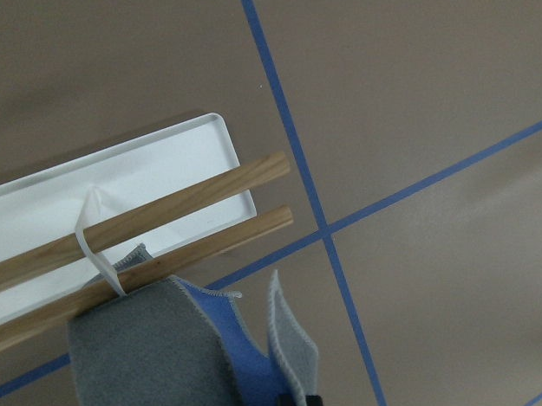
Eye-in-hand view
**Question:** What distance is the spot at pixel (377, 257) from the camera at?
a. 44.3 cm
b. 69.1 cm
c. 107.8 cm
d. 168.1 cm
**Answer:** a

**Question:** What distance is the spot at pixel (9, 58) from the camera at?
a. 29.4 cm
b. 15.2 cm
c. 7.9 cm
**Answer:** a

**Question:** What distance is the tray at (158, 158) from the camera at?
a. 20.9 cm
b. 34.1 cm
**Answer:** b

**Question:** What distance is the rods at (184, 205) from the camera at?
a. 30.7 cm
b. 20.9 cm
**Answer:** b

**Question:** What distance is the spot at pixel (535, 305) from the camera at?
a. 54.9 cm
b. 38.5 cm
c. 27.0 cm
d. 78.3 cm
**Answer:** a

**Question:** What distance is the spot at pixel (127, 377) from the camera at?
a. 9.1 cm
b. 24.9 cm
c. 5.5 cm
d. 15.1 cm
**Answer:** d

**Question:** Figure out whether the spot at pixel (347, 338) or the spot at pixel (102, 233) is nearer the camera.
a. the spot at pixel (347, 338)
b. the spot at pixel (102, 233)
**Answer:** b

